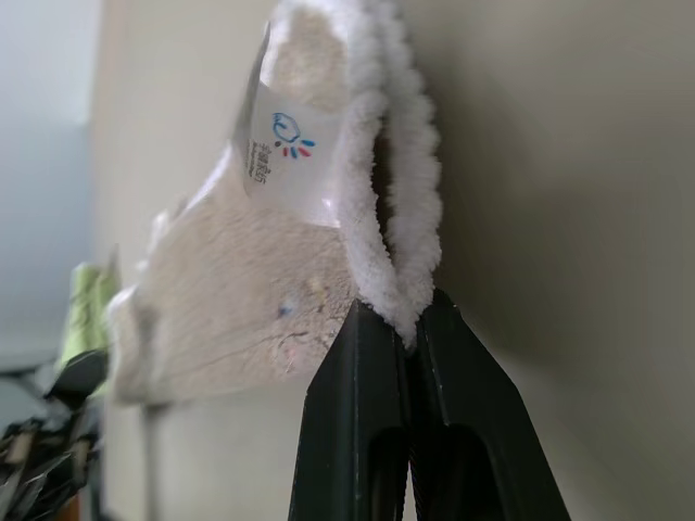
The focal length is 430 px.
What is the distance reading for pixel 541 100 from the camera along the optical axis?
0.268 ft

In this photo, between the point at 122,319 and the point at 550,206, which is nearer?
the point at 550,206

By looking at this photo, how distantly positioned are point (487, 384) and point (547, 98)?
0.181 ft

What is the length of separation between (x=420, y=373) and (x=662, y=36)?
0.066m

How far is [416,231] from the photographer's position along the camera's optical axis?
3.20 inches

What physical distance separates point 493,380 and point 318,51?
9.4 cm

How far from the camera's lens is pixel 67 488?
0.275 m

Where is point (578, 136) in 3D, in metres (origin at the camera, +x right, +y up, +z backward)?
(0.043, 0.023, -0.077)

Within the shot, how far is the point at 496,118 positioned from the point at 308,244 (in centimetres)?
5.8

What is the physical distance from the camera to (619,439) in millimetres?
74

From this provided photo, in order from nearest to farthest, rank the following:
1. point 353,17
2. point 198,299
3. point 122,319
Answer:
point 353,17, point 198,299, point 122,319

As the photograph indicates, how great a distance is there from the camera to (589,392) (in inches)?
3.02

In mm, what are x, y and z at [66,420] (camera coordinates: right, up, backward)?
(-202, -118, -310)

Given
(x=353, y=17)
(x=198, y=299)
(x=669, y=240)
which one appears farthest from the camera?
(x=198, y=299)

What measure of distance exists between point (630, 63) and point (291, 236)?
0.087 meters

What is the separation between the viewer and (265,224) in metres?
0.134

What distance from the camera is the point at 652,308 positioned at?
0.070 metres

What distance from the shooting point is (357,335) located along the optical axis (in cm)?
7.0

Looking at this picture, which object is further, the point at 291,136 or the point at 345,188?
the point at 291,136

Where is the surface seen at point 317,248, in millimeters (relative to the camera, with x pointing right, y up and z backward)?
(-7, 3, -117)

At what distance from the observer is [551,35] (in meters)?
0.080

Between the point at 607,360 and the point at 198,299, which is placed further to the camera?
the point at 198,299
